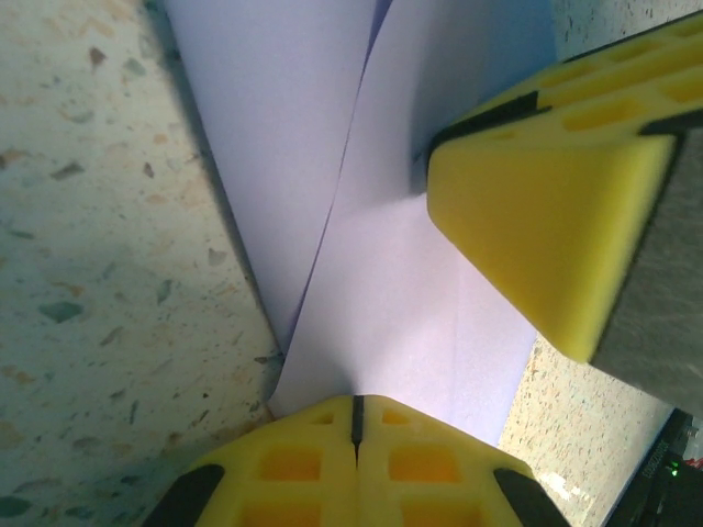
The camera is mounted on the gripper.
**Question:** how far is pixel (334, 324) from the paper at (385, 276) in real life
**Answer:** Between the paper at (385, 276) and pixel (334, 324), the distance is 1.5 centimetres.

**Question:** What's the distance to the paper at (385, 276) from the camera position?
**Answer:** The z-distance from the camera to the paper at (385, 276) is 9.0 centimetres.

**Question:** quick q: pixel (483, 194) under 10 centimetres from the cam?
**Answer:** yes

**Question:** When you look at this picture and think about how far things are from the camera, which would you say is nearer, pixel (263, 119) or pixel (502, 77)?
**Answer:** Between pixel (263, 119) and pixel (502, 77), the lens is nearest to pixel (263, 119).

